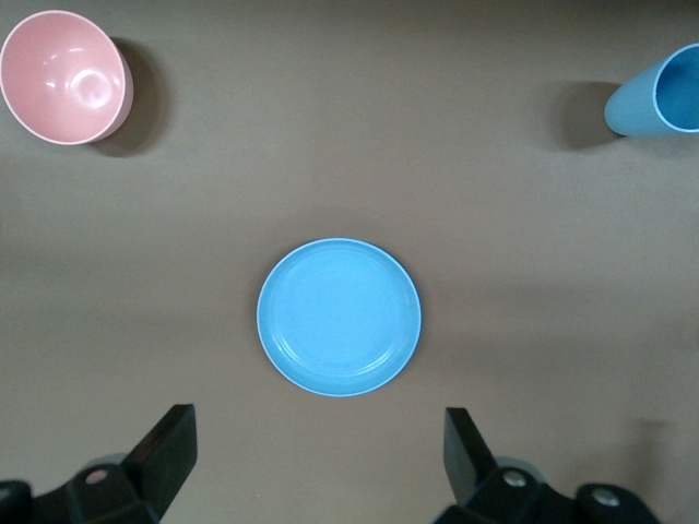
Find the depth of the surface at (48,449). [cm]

Its depth is about 57.5 cm.

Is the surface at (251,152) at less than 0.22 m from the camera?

no

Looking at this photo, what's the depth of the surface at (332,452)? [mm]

Depth: 562 mm.

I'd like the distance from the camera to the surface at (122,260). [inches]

The surface at (122,260) sits about 20.9 in away.

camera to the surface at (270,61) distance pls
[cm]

Depth: 48.7 cm.

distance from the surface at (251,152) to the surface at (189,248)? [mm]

Around 142 mm, point to point.

